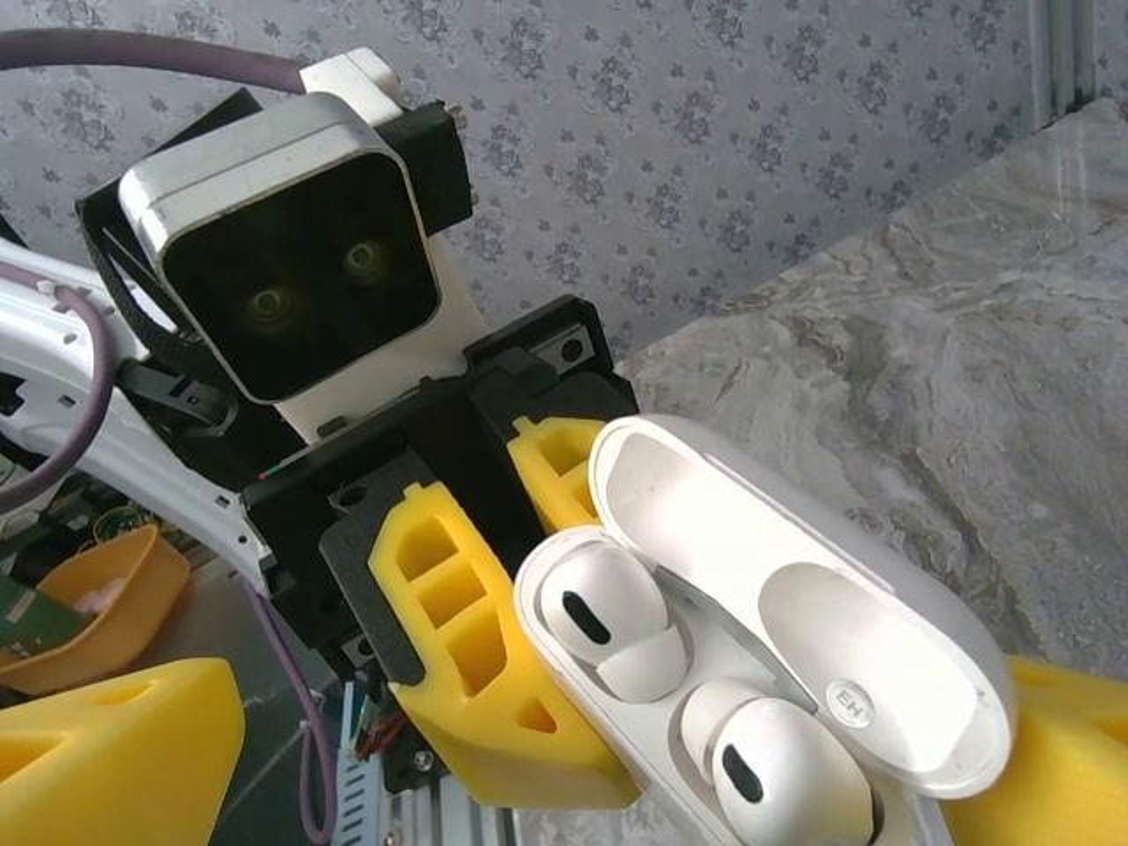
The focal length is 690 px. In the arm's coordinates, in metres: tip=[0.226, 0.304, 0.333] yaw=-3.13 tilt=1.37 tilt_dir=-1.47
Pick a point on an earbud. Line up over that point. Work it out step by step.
Earbud: pixel (605, 608)
Spot straight below the gripper: (574, 684)
Error right in the picture ≈ 0.009 m
Error up in the picture ≈ 0.002 m
Picture right, in the arm's axes = (cos(yaw), sin(yaw)) = (cos(-3.13), sin(-3.13)) = (-1.000, -0.012)
Picture up, in the arm's axes = (-sin(yaw), cos(yaw)) = (0.012, -1.000)
Move = error right * picture right + error up * picture up = 0.009 * (-1.000, -0.012) + 0.002 * (0.012, -1.000) = (-0.009, -0.002) m
Target = tip + move = (0.226, 0.304) + (-0.009, -0.002) = (0.217, 0.302) m
Distance to move = sqrt((-0.009)^2 + (-0.002)^2) = 0.009 m
Lined up to begin with (within 0.02 m)? 0.009 < 0.02, so yes
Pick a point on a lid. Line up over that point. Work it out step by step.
Lid: pixel (906, 677)
Spot straight below the gripper: (574, 684)
Error right in the picture ≈ 0.040 m
Error up in the picture ≈ -0.011 m
Picture right, in the arm's axes = (cos(yaw), sin(yaw)) = (cos(-3.13), sin(-3.13)) = (-1.000, -0.012)
Picture up, in the arm's axes = (-sin(yaw), cos(yaw)) = (0.012, -1.000)
Move = error right * picture right + error up * picture up = 0.040 * (-1.000, -0.012) + (-0.011) * (0.012, -1.000) = (-0.040, 0.011) m
Target = tip + move = (0.226, 0.304) + (-0.040, 0.011) = (0.186, 0.315) m
Distance to move = sqrt((-0.040)^2 + 0.011^2) = 0.041 m
Lined up to begin with (within 0.02 m)? 0.041 >= 0.02, so no
